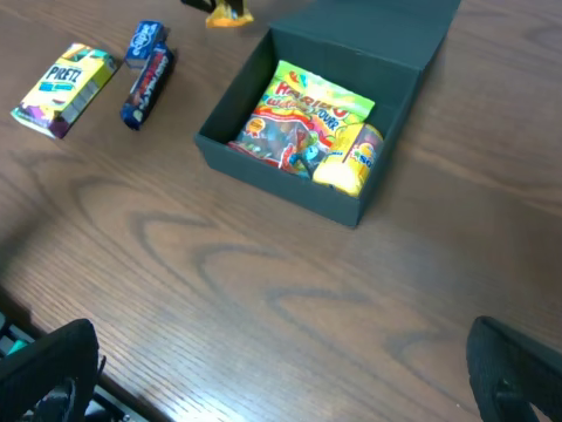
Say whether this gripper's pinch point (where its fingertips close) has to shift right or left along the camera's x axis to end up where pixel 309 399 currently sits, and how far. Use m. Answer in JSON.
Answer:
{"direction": "right", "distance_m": 0.030}

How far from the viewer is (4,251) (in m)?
0.48

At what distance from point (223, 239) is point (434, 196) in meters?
0.26

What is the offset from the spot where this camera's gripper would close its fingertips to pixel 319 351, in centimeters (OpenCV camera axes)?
(4.1, 11.0, 29.9)

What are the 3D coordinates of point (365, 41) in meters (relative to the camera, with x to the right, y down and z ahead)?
(0.104, -0.206, 0.461)

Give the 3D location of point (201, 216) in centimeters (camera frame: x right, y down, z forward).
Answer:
(-9.7, 0.6, 46.8)

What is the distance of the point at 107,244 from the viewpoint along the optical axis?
0.47 meters

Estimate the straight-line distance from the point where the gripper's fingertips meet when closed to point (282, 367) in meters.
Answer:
0.32

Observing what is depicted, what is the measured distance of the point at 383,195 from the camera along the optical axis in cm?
45.5

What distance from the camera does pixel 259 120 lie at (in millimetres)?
485

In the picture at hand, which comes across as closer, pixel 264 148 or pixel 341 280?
pixel 341 280

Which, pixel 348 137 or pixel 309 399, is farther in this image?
pixel 348 137

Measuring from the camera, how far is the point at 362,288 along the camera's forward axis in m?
0.41

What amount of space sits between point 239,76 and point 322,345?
1.052ft

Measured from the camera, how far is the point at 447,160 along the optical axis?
0.46 m

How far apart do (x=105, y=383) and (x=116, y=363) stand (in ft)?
0.07

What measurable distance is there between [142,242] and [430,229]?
0.34 meters

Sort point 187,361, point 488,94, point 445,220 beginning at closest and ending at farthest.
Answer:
1. point 187,361
2. point 445,220
3. point 488,94

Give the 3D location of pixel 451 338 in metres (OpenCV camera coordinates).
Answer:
(0.173, 0.129, 0.385)

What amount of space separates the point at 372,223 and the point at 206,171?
0.22 m

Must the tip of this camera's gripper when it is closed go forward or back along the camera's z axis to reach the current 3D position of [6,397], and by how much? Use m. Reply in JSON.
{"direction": "back", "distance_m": 0.028}

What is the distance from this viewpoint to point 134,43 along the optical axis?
1.865 ft

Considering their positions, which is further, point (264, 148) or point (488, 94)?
point (488, 94)

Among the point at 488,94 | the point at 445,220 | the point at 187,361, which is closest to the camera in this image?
the point at 187,361

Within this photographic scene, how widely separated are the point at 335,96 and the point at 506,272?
0.936 ft

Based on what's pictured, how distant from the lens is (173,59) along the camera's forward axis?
22.76 inches

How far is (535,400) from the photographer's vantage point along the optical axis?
70 mm
